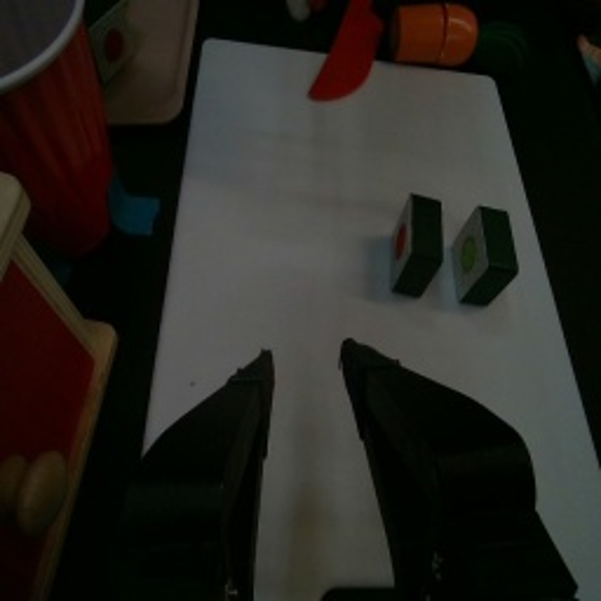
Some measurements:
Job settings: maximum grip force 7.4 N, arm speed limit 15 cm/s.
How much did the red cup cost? I can't tell the cup's price from a photo.
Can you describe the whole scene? The view is dim and looks down past two dark gripper fingers onto a white board on a dark surface. Two small blocks with green sides and light faces stand on the right part of the board, and a red knife lies at its far edge. A red cup and a red and wooden object with a round knob are on the left, and an orange object sits beyond the board.
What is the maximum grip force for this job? The maximum grip force is 7.4 N.
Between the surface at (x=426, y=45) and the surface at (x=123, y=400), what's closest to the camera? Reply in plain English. Comparing the surface at (x=426, y=45) with the surface at (x=123, y=400), the nearer to the camera is the surface at (x=123, y=400).
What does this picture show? A dark two-fingered gripper reaches over a white board with two small green-sided blocks on it, with a red knife and other toy-like items around the edges.
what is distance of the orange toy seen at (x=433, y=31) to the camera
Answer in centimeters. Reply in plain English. The orange toy seen at (x=433, y=31) has a depth from the camera of 31.7 cm.
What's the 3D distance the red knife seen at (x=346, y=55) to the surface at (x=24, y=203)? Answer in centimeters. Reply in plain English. Straight-line distance, the red knife seen at (x=346, y=55) to the surface at (x=24, y=203): 28.3 cm.
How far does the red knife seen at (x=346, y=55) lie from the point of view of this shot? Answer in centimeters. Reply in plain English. In this image, the depth of the red knife seen at (x=346, y=55) is roughly 32.8 cm.
